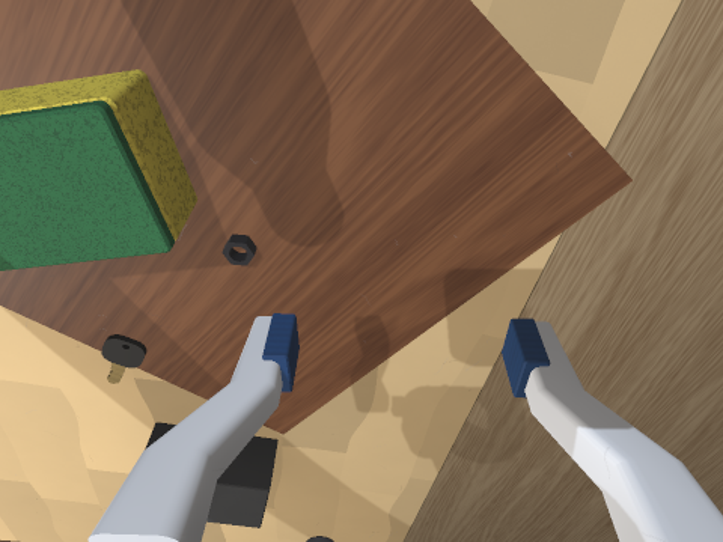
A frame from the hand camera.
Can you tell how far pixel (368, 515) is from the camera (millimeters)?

Pixel (368, 515) has a depth from the camera of 402 millimeters.

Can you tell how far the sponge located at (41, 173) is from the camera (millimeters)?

The sponge located at (41, 173) has a depth from the camera of 161 millimeters.

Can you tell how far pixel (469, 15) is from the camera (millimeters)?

Pixel (469, 15) has a depth from the camera of 163 millimeters.

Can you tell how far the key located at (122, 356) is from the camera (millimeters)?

The key located at (122, 356) has a depth from the camera of 272 millimeters.

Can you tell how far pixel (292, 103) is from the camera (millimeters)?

Pixel (292, 103) has a depth from the camera of 183 millimeters.

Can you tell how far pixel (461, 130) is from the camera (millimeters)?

Pixel (461, 130) has a depth from the camera of 188 millimeters.

